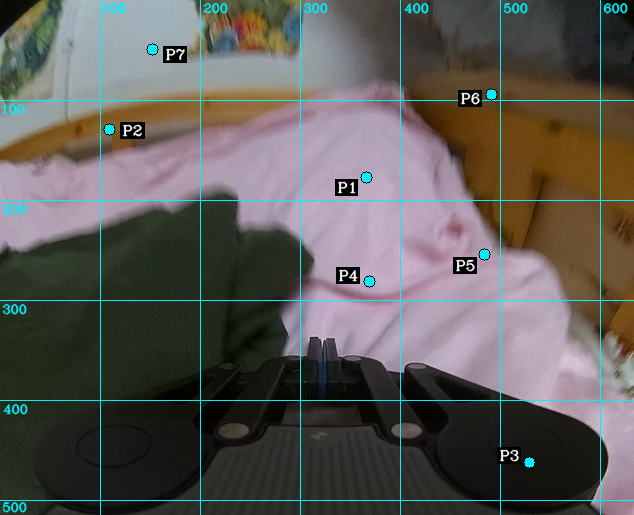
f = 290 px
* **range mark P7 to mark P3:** 0.724 m.
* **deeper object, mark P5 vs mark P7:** Mark P7.
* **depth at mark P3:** 0.037 m.
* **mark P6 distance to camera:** 0.308 m.
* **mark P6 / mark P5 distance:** 0.291 m.
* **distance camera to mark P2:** 0.406 m.
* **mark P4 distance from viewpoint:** 0.204 m.
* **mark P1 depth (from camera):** 0.288 m.
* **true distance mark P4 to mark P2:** 0.558 m.
